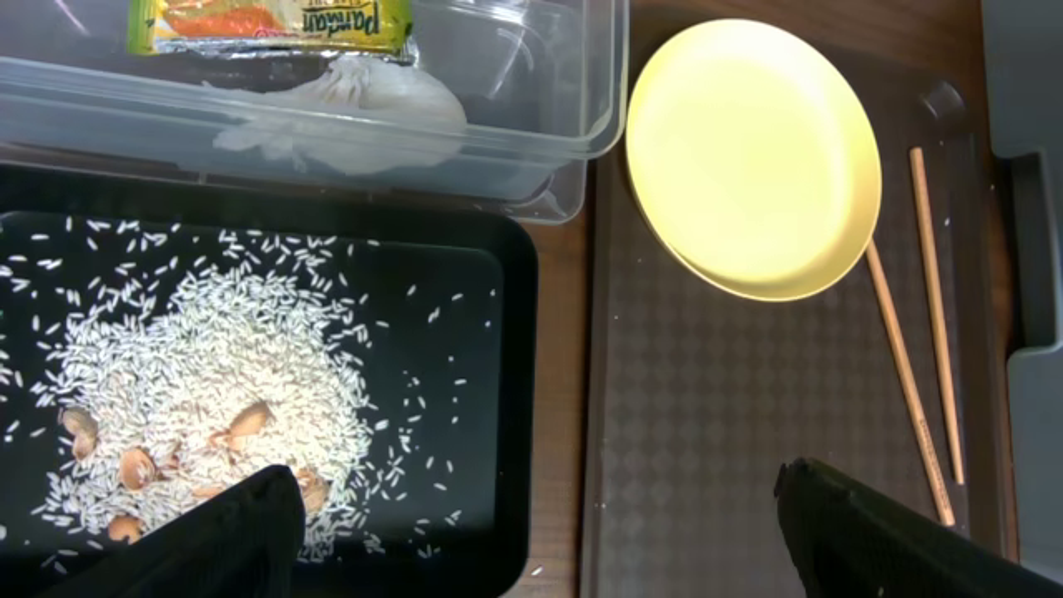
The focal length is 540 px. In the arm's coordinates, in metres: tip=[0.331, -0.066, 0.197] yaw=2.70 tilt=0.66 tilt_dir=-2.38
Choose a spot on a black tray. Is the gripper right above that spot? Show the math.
Black tray: pixel (449, 251)
Going straight down, the gripper lands at: (430, 417)
Gap right in the image ~ 0.007 m
Gap up in the image ~ 0.093 m
Image right, in the arm's axes = (cos(yaw), sin(yaw)) = (cos(2.70), sin(2.70)) = (-0.904, 0.427)
Image up, in the arm's axes = (-sin(yaw), cos(yaw)) = (-0.427, -0.904)
Move = gap right * image right + gap up * image up = 0.007 * (-0.904, 0.427) + 0.093 * (-0.427, -0.904) = (-0.046, -0.081) m
Target = tip + move = (0.331, -0.066) + (-0.046, -0.081) = (0.285, -0.147) m
Length of the move = sqrt((-0.046)**2 + (-0.081)**2) = 0.093 m
Lined up (within 0.02 m)? 0.093 >= 0.02, so no
